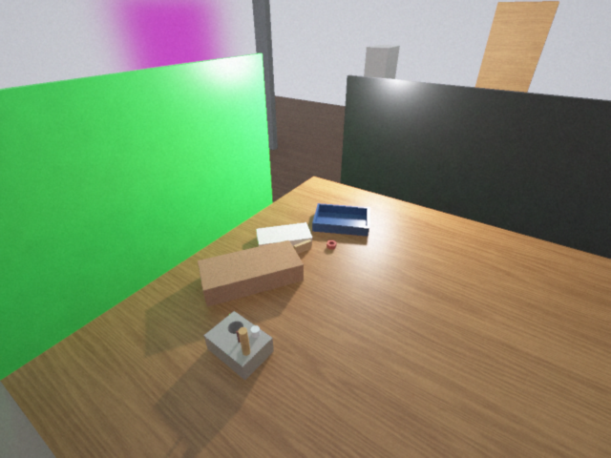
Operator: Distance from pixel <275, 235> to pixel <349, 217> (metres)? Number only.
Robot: 0.272
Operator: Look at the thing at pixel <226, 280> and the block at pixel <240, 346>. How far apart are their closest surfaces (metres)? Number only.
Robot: 0.074
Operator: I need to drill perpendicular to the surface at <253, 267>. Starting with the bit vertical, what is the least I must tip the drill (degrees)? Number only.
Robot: 0
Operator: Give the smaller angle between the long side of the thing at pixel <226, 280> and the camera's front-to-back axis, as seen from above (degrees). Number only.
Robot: 69
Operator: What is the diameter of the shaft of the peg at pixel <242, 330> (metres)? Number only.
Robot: 0.015
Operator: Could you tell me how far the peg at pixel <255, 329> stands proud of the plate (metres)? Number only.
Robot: 0.016
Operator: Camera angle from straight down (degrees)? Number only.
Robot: 56
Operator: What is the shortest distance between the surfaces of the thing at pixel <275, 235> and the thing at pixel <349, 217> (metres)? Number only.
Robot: 0.017
